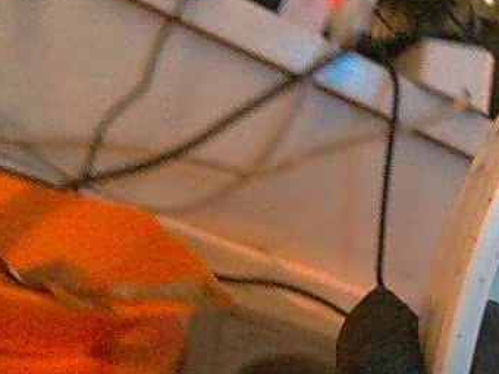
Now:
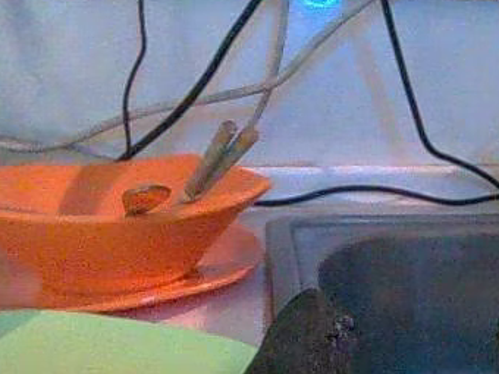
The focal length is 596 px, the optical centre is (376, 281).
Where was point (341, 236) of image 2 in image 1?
[265, 343]
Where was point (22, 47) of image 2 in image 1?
[17, 31]
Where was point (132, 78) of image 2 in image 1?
[118, 106]
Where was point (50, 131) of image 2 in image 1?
[10, 120]
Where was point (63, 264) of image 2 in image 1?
out of view
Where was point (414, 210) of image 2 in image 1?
hidden
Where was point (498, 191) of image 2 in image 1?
hidden
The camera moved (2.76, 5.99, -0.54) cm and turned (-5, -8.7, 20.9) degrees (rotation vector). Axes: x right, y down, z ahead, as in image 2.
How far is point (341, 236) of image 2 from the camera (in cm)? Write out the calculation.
In image 1: (265, 343)
Lens distortion: small
Without the rotation = (265, 343) rotated by (5, 8.7, -20.9) degrees = (375, 310)
Parallax in y = 310 - 236 = 74 px
Pixels from centre = 310 - 281 = 29 px
Depth = (focal length × move down - pixels from centre × move ahead) / parallax = (596 × 5.99 - 29 × (-0.54)) / 74 = (3570.04 - (-15.66)) / 74 = 3585.7 / 74 = 48.5 cm
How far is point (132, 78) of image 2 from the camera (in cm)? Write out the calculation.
In image 1: (118, 106)
Lens distortion: small
Without the rotation = (118, 106) rotated by (5, 8.7, -20.9) degrees = (162, 146)
Parallax in y = 146 - 78 = 68 px
Pixels from centre = 146 - 281 = -135 px
Depth = (focal length × move down - pixels from centre × move ahead) / parallax = (596 × 5.99 - (-135) × (-0.54)) / 68 = (3570.04 - 72.9) / 68 = 3497.14 / 68 = 51.4 cm
